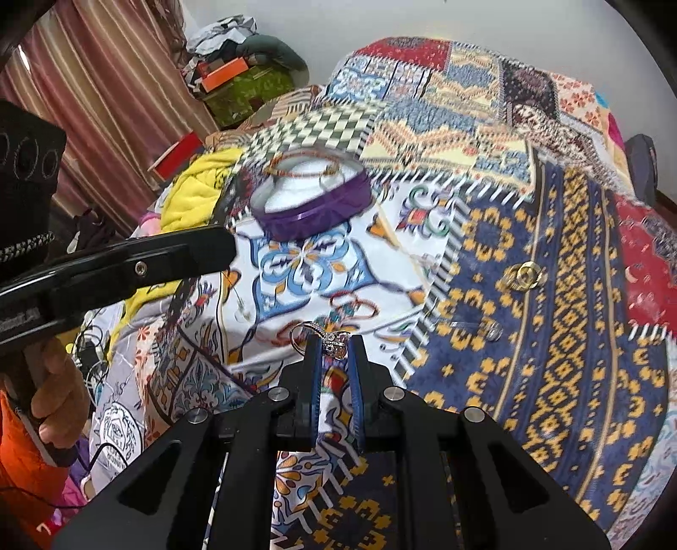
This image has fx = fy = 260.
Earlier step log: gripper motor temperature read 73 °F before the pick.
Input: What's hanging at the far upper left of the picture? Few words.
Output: A striped curtain
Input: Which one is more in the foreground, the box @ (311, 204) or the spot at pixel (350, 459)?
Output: The spot at pixel (350, 459).
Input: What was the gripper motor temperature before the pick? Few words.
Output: 73 °F
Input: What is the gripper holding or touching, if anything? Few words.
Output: A shiny metal ring
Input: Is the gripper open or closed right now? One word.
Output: Closed
